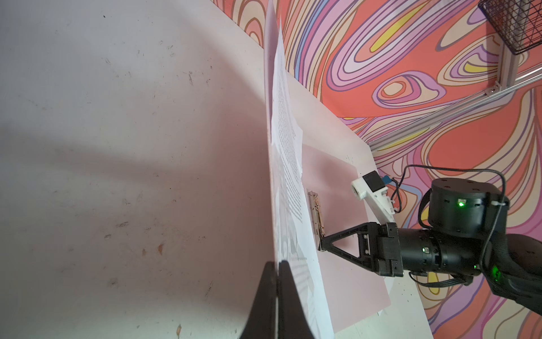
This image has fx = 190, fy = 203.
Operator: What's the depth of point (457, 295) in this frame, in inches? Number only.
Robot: 23.6
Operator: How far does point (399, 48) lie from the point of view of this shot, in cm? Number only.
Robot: 52.3
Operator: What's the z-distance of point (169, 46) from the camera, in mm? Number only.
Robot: 251
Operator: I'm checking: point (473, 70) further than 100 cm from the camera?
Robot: no
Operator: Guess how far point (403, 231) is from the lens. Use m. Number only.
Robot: 0.293
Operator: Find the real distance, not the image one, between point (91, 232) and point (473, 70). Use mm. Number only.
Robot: 958
